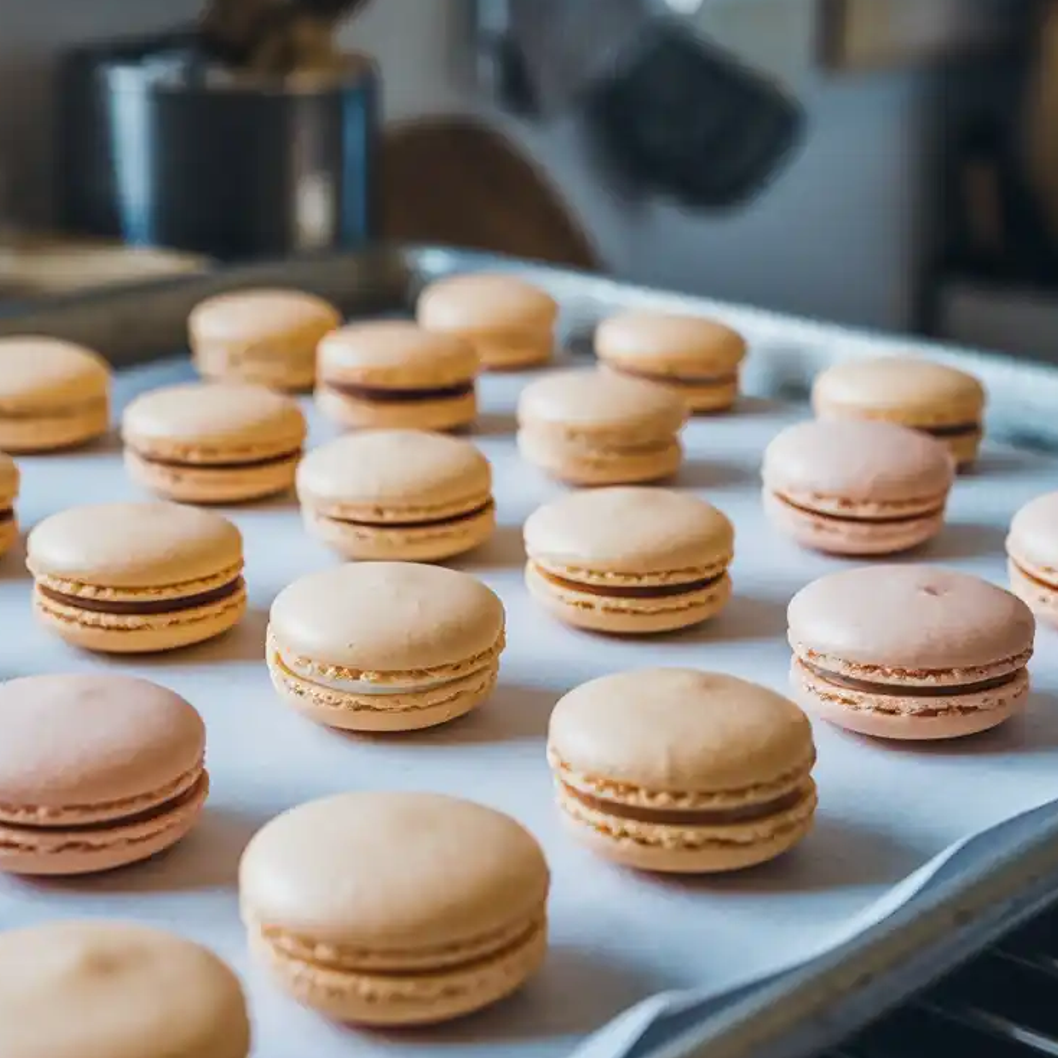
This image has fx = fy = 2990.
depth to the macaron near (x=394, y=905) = 454 millimeters.
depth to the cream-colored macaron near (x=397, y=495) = 618 millimeters.
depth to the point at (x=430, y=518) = 620 millimeters.
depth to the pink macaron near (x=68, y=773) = 491 millimeters.
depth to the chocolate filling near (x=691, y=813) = 494 millimeters.
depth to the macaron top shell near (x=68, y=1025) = 422 millimeters.
